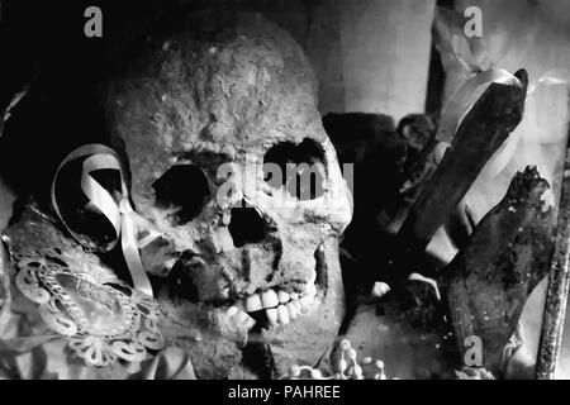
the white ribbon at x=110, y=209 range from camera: 59.6 cm
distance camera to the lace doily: 60.6 cm
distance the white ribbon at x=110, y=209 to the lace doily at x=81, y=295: 5.4 cm
